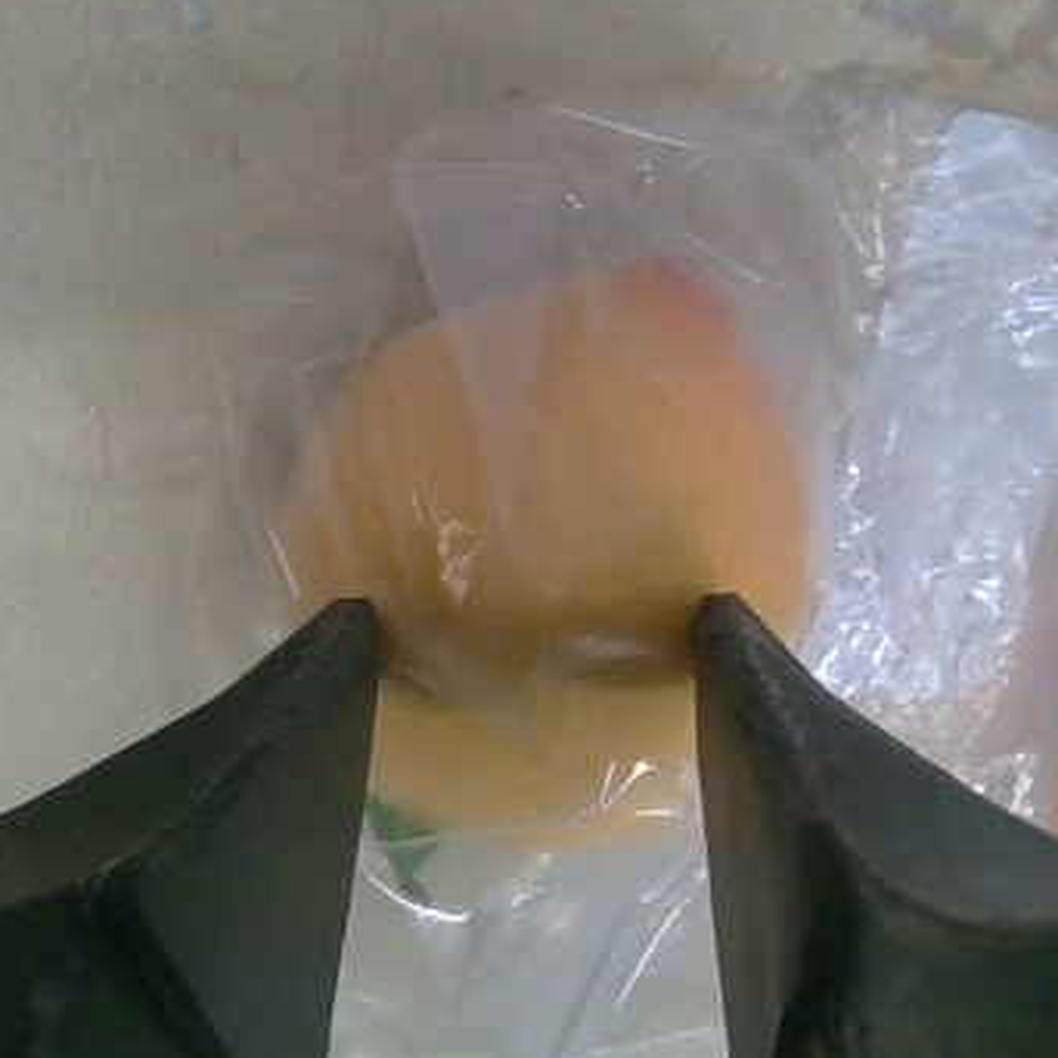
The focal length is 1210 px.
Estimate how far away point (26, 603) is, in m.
0.194
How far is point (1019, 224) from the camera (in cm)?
25.0
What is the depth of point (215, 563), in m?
0.205
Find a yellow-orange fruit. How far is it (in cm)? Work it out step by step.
Position in the image: (563, 460)
Edge pixels: (469, 310), (656, 810)
Apparent size = sqrt((656 - 469)^2 + (810 - 310)^2) = 534 px
True size ≈ 7.0 cm
Depth = focal length * true size / apparent size = 1210 * 7.0 / 534 = 15.9 cm
